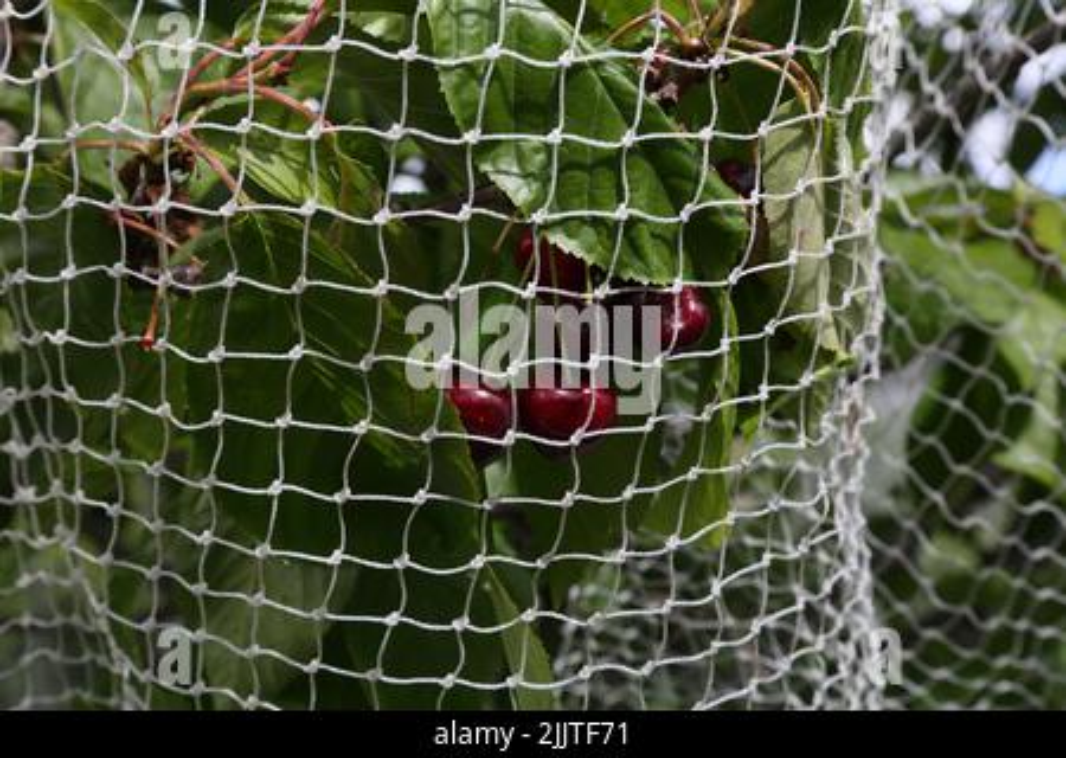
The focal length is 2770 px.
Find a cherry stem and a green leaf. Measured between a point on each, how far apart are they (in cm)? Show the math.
Cherry stem: pixel (257, 93), depth ≈ 65.9 cm
Green leaf: pixel (309, 389), depth ≈ 67.5 cm
Gap across the image ≈ 7.1 cm
Depth gap = 67.5 − 65.9 = 1.6 cm
Straight-line distance = √(gap across the image² + depth gap²) = √(7.1² + 1.6²) = 7.3 cm
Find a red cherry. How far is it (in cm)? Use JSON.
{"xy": [567, 410], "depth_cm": 66.2}
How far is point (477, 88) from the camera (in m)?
0.639
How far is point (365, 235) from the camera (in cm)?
67.4
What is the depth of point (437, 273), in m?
0.710
